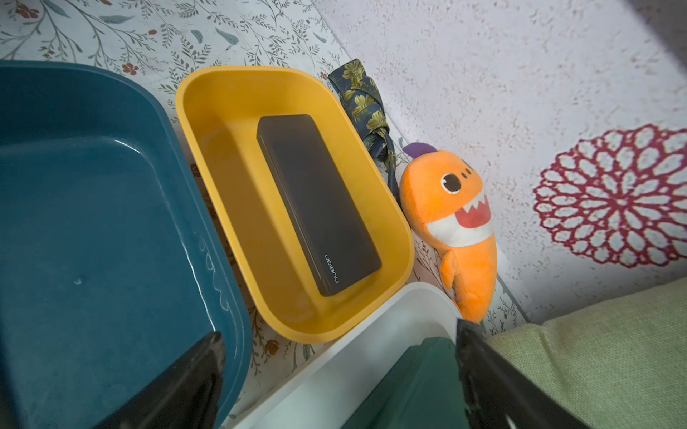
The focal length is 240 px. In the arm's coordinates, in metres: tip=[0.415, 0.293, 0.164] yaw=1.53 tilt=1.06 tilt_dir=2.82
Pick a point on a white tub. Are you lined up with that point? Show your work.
White tub: pixel (335, 374)
Where the gripper would land, going straight down: (267, 354)
Offset right in the picture: about 0.064 m
Offset up in the picture: about -0.013 m
Picture right, in the arm's axes = (cos(yaw), sin(yaw)) = (cos(1.53), sin(1.53)) = (0.041, 0.999)
Picture up, in the arm's axes = (-sin(yaw), cos(yaw)) = (-0.999, 0.041)
Move = offset right * picture right + offset up * picture up = 0.064 * (0.041, 0.999) + (-0.013) * (-0.999, 0.041) = (0.016, 0.063) m
Goal = tip + move = (0.415, 0.293) + (0.016, 0.063) = (0.431, 0.356) m
Length of the move = sqrt(0.016^2 + 0.063^2) = 0.065 m
Lined up (within 0.02 m)? 0.065 >= 0.02, so no
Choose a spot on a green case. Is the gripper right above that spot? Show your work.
Green case: pixel (415, 390)
Where the gripper would land, going straight down: (267, 354)
Offset right in the picture: about 0.117 m
Offset up in the picture: about -0.023 m
Picture right, in the arm's axes = (cos(yaw), sin(yaw)) = (cos(1.53), sin(1.53)) = (0.041, 0.999)
Picture up, in the arm's axes = (-sin(yaw), cos(yaw)) = (-0.999, 0.041)
Move = offset right * picture right + offset up * picture up = 0.117 * (0.041, 0.999) + (-0.023) * (-0.999, 0.041) = (0.028, 0.116) m
Goal = tip + move = (0.415, 0.293) + (0.028, 0.116) = (0.443, 0.409) m
Length of the move = sqrt(0.028^2 + 0.116^2) = 0.119 m
Lined up (within 0.02 m)? 0.119 >= 0.02, so no
